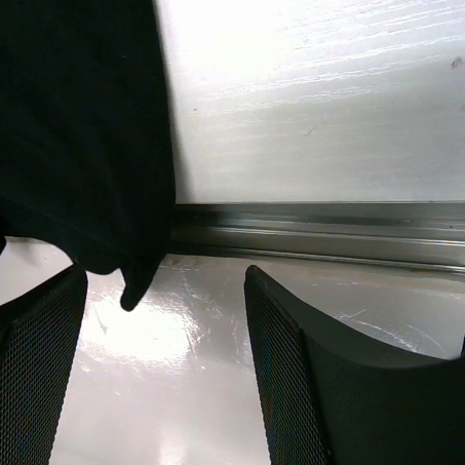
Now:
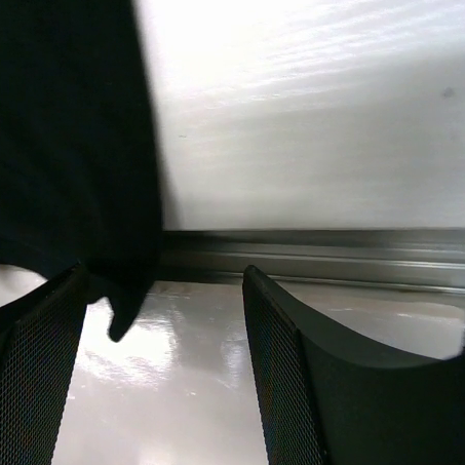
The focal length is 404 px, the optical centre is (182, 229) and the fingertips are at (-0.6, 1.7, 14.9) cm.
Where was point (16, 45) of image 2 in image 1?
[38, 21]
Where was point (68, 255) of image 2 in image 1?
[83, 226]
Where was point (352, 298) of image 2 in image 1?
[360, 273]
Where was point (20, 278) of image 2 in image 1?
[38, 251]
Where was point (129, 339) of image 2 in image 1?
[141, 309]
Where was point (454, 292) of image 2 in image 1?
[461, 269]
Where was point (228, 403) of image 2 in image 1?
[239, 380]
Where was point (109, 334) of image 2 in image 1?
[121, 304]
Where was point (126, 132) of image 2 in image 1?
[141, 106]
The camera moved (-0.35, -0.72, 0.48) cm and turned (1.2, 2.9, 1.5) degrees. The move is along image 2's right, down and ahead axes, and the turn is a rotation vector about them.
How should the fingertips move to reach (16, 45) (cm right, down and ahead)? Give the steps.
In image 1: (38, 21)
Lens distortion: small, but the parallax is too slight for a reliable depth
Depth by eye ≈ 13.6 cm
Right of the camera = (x - centre x) · depth / focal length = (16 - 182) · 13.6 / 404 = -5.6 cm
Down from the camera = (y - centre y) · depth / focal length = (45 - 229) · 13.6 / 404 = -6.2 cm
From the fingertips = (right, down, depth) - fingertips = (-5.6, -6.2, 13.6) - (-0.6, 1.7, 14.9) = (-5.0, -7.9, -1.3) cm
Between the fingers? no
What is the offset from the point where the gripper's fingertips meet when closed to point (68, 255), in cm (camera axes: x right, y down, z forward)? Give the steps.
In image 1: (83, 226)
Lens distortion: small
Without the rotation = (83, 226) rotated by (-1.2, -2.9, -1.5) degrees = (61, 237)
Shift in y = 237 - 255 = -18 px
Pixels from centre = 237 - 229 = 8 px
Depth = (focal length · move down - pixels from centre · move ahead) / shift = (404 · (-0.72) - 8 · 0.48) / (-18) = (-290.88 - 3.84) / (-18) = -294.72 / (-18) = 16.4 cm
Right of the camera = (x - centre x) · depth / focal length = (68 - 182) · 16.4 / 404 = -4.6 cm
Down from the camera = (y - centre y) · depth / focal length = (255 - 229) · 16.4 / 404 = 1.1 cm
From the fingertips = (right, down, depth) - fingertips = (-4.6, 1.1, 16.4) - (-0.6, 1.7, 14.9) = (-4.0, -0.6, 1.5) cm
Between the fingers? maybe
